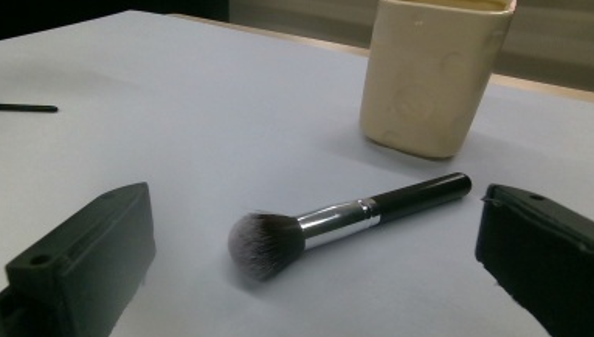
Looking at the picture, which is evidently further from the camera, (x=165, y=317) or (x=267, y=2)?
(x=267, y=2)

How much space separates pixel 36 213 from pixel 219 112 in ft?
0.550

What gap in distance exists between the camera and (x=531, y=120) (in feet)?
1.076

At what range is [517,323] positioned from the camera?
0.162m

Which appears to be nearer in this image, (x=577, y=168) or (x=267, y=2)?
(x=577, y=168)

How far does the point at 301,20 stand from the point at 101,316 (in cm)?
167.8

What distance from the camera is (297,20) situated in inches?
62.57

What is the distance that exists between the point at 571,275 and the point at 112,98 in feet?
1.226

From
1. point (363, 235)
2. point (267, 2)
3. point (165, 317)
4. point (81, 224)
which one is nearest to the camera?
point (81, 224)

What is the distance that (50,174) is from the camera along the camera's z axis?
23.8 cm

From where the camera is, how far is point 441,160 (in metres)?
0.269

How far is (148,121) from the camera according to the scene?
301 mm

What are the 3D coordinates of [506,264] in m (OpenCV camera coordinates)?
(0.052, 0.024, 0.086)

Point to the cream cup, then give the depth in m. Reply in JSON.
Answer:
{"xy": [436, 72], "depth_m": 0.226}

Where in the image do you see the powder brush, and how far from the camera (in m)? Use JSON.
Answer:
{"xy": [328, 222], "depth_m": 0.188}

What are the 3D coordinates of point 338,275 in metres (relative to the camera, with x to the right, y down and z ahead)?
(0.022, 0.057, 0.180)

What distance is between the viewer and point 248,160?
0.850 ft

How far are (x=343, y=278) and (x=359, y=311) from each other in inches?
0.75

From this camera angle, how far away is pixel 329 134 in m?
0.295
